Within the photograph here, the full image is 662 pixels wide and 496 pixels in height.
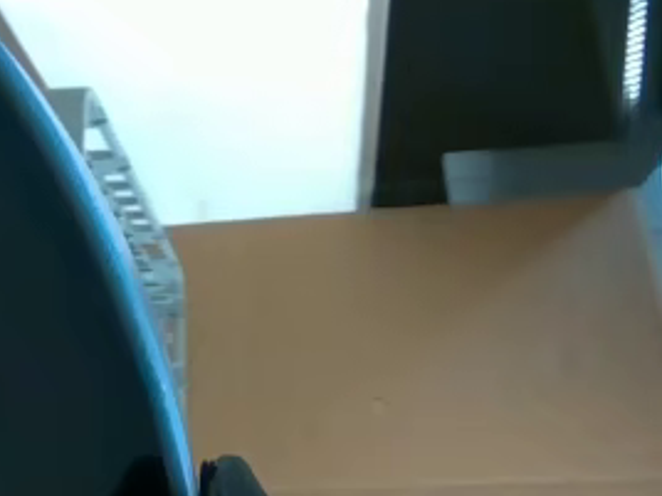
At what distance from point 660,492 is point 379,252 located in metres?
0.481

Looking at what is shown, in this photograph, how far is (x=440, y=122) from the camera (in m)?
1.204

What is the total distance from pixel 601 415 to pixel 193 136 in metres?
0.669

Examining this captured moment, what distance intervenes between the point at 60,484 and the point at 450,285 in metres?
1.149

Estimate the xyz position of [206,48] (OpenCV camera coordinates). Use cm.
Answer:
(-13.0, -20.9, 82.3)

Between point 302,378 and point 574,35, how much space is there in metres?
0.704

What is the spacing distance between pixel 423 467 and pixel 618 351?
0.315 meters

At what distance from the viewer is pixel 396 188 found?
48.97 inches

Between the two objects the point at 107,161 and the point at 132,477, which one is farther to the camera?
the point at 107,161

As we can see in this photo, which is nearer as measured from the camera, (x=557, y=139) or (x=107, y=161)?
(x=107, y=161)

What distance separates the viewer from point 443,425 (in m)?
1.180

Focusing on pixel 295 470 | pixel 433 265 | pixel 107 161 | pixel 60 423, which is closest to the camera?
pixel 60 423

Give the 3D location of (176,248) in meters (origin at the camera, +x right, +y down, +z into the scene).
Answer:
(-0.250, 0.000, 1.277)

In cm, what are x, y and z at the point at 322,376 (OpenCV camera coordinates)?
(-1.7, 18.8, 120.6)

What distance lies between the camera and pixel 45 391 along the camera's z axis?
114mm

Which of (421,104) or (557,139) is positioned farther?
(557,139)

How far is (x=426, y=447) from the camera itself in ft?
3.843

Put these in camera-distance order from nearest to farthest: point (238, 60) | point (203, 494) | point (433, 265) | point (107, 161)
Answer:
point (203, 494), point (107, 161), point (238, 60), point (433, 265)

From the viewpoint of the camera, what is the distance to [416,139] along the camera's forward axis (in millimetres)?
1193

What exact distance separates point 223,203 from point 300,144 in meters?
0.210

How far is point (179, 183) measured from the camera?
1.132m

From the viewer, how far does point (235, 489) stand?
0.081 metres

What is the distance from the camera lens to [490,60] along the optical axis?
4.138ft
